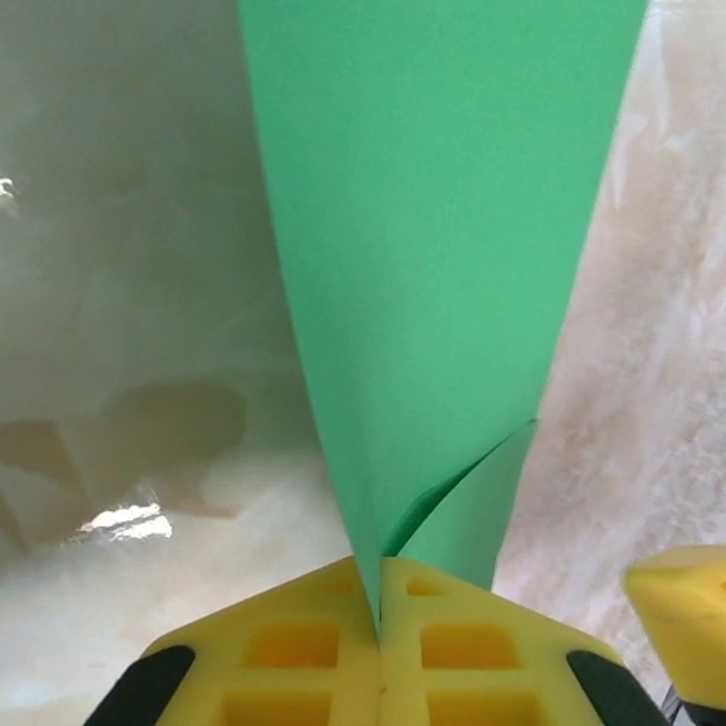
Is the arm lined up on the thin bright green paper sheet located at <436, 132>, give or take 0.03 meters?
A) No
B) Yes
A
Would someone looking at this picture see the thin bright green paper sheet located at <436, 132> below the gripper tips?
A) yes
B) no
B
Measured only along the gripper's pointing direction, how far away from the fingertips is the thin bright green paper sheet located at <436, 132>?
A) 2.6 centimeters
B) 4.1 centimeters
B
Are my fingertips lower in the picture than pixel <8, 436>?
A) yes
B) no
A
